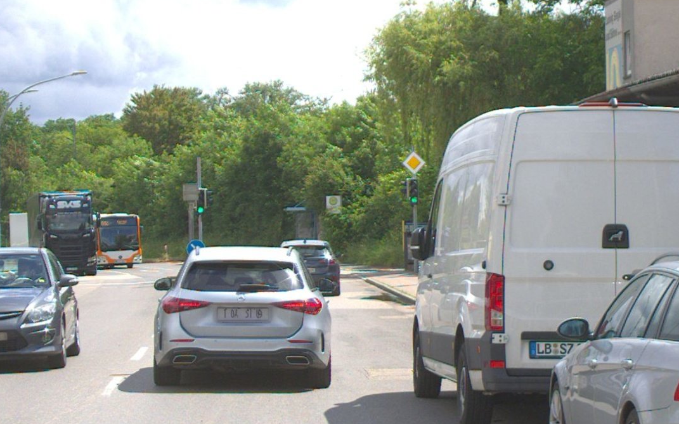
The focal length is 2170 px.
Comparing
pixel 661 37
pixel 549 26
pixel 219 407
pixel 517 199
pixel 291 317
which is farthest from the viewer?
pixel 549 26

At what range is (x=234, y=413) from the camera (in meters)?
18.5

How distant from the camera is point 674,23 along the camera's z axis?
6285cm

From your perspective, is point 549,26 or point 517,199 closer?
point 517,199

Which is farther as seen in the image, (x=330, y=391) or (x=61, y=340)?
(x=61, y=340)

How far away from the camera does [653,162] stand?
1631cm

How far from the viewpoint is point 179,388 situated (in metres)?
21.6

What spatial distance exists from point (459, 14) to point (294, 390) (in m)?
58.5

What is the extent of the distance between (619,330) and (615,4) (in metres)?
60.4

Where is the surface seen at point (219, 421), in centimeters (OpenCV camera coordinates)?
(-98, 171, 1780)

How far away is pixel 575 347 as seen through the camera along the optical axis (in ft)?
53.3

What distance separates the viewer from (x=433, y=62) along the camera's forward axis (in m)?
76.2

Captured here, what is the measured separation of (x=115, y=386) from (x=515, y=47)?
187ft

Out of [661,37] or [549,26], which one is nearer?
[661,37]

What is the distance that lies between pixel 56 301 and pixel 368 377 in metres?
4.18

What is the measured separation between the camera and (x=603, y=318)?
1623 centimetres

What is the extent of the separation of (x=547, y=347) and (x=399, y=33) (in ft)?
205

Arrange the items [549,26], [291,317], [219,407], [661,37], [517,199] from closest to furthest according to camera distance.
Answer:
[517,199]
[219,407]
[291,317]
[661,37]
[549,26]

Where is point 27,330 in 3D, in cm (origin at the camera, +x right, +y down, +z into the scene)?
(-360, 136, 2497)

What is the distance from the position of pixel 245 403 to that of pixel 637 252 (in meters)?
4.93

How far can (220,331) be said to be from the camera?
820 inches

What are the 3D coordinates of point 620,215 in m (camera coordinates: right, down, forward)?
(2.10, 0.02, 16.29)

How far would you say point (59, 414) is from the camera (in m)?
18.2
